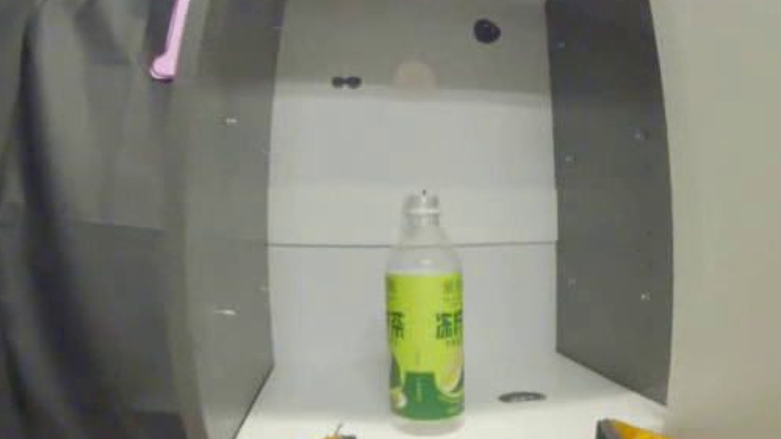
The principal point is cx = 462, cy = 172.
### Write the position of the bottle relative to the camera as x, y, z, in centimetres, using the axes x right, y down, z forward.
-3.1, 12.0, 36.8

